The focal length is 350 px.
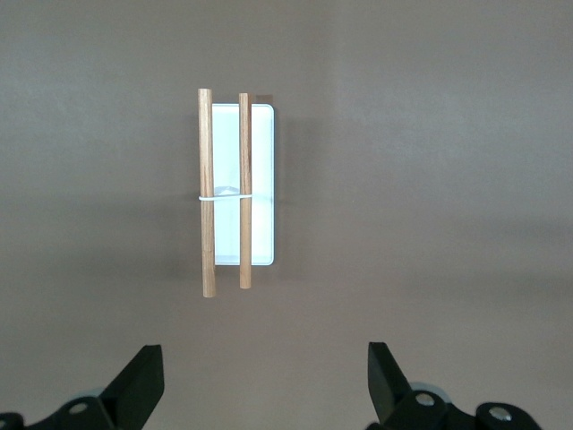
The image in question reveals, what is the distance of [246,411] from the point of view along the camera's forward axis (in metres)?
0.589

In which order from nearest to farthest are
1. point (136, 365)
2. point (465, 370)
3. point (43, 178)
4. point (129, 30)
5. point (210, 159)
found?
point (136, 365), point (210, 159), point (129, 30), point (43, 178), point (465, 370)

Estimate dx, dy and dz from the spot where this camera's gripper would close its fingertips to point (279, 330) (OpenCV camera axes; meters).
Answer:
(-0.005, 0.118, 0.398)

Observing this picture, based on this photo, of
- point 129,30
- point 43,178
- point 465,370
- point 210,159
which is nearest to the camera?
point 210,159

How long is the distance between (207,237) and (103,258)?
24.3cm

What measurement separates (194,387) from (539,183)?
2.094ft

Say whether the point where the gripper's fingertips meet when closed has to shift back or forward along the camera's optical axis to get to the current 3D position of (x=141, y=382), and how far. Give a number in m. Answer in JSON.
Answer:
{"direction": "back", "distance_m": 0.036}

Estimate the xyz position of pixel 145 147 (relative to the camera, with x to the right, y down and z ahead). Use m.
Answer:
(-0.212, -0.105, 0.509)

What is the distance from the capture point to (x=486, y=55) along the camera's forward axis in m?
0.489

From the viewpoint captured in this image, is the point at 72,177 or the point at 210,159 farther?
the point at 72,177

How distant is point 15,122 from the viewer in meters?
0.501

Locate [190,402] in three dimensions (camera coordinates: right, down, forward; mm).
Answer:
(-168, 312, 584)

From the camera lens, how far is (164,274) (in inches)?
21.42

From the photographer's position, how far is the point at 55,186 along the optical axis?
1.699ft

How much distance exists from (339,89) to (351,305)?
0.332m

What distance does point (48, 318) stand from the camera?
0.555m

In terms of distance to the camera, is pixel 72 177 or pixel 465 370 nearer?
pixel 72 177

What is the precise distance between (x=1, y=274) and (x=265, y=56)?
52.7 cm

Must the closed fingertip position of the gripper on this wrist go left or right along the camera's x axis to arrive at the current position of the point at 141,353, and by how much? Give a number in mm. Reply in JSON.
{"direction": "left", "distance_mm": 52}

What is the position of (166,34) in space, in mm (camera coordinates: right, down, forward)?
(-171, -258, 482)

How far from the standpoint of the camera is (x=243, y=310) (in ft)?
1.824

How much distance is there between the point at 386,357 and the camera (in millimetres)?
131

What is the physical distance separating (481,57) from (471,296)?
1.180ft

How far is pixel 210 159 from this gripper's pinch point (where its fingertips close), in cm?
27.1

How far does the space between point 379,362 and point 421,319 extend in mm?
479

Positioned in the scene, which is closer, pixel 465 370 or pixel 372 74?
pixel 372 74

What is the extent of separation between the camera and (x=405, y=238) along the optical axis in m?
0.537
